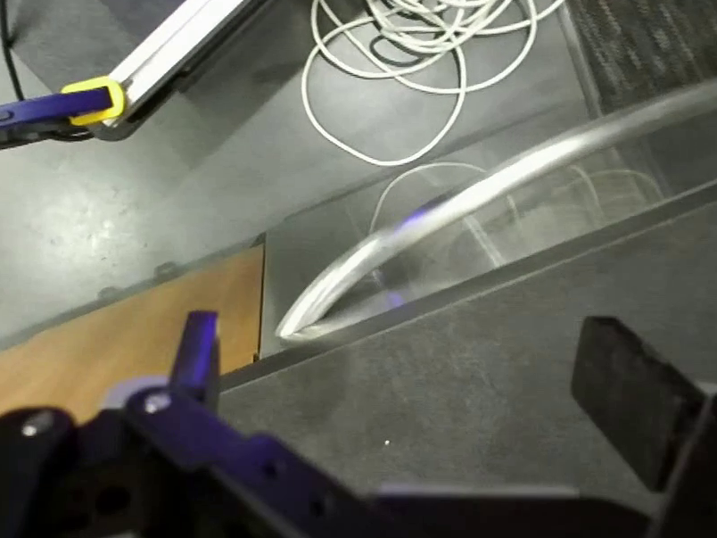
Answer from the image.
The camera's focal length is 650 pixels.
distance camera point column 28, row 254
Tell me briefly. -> About 1211 millimetres from the camera.
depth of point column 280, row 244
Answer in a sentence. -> I'd say 1066 millimetres.
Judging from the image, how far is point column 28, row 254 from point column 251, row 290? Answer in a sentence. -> That's roughly 623 millimetres.
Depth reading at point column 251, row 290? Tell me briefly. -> Around 847 millimetres.
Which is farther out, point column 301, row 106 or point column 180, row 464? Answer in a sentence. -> That's point column 301, row 106.
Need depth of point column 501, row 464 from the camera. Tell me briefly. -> Close to 453 millimetres.
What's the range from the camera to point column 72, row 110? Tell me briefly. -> Around 411 millimetres.
